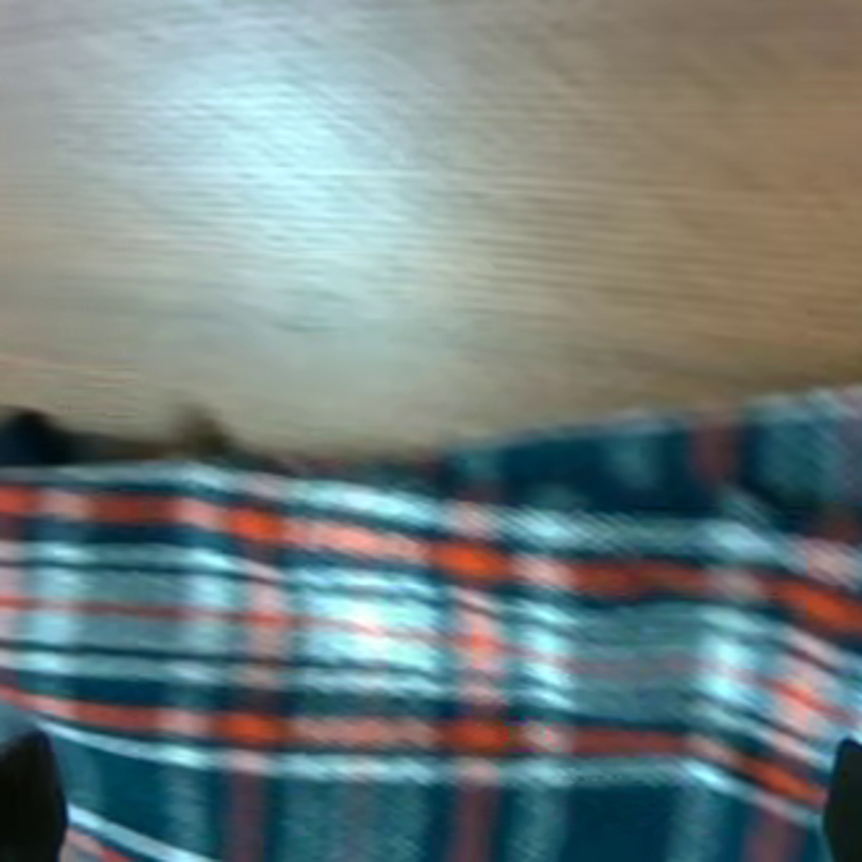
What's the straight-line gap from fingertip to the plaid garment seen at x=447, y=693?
Roughly 2.3 inches.

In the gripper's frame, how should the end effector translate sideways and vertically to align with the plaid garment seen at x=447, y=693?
0.1 inches left / 1.2 inches down.

